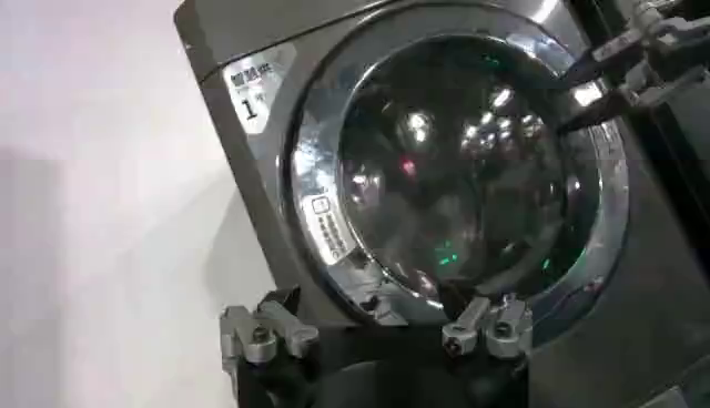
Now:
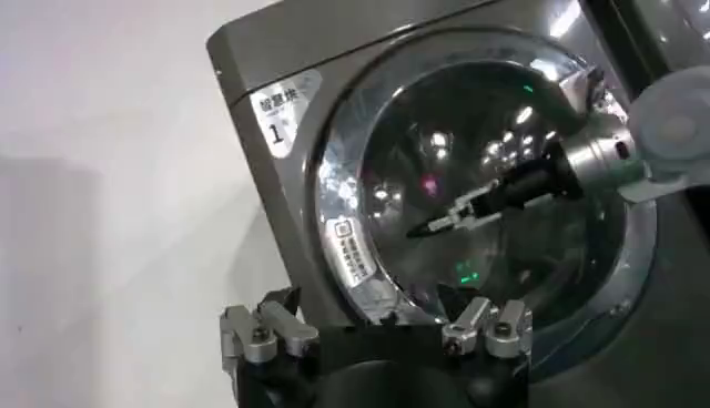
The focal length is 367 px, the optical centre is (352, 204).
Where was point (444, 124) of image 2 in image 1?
[421, 104]
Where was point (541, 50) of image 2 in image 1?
[520, 26]
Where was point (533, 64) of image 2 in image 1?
[512, 40]
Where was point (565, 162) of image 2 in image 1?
moved
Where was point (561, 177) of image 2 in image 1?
moved
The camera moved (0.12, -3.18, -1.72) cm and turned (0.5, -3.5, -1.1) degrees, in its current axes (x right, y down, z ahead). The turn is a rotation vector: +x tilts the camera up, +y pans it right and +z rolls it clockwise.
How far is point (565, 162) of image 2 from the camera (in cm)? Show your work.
In image 1: it moved, so can't triangulate
Depth by eye ≈ 37.0 cm
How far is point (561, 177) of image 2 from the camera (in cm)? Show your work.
In image 1: it moved, so can't triangulate
Depth by eye ≈ 37.8 cm
